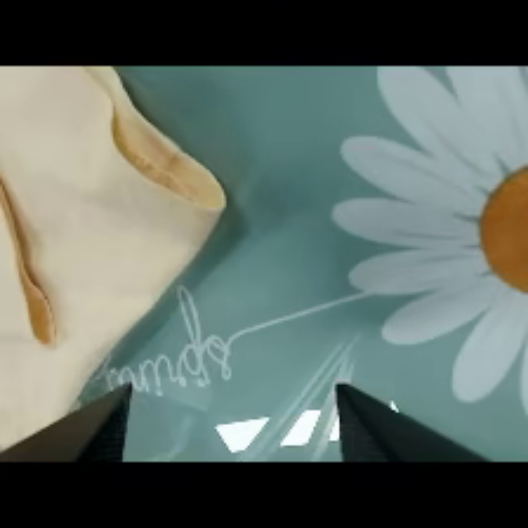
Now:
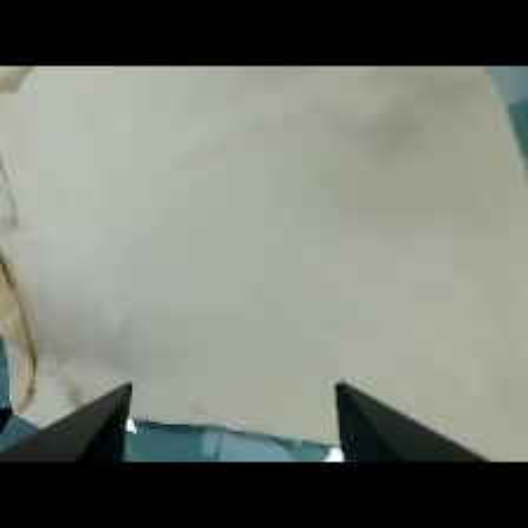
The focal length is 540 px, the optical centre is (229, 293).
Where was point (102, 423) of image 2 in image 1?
on the gripper
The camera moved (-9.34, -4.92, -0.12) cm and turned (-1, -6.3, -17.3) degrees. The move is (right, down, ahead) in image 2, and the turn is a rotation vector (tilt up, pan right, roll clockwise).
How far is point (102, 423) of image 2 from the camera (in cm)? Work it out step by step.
Match in image 1: it moves with the camera, so can't triangulate
Depth by eye: about 16.1 cm
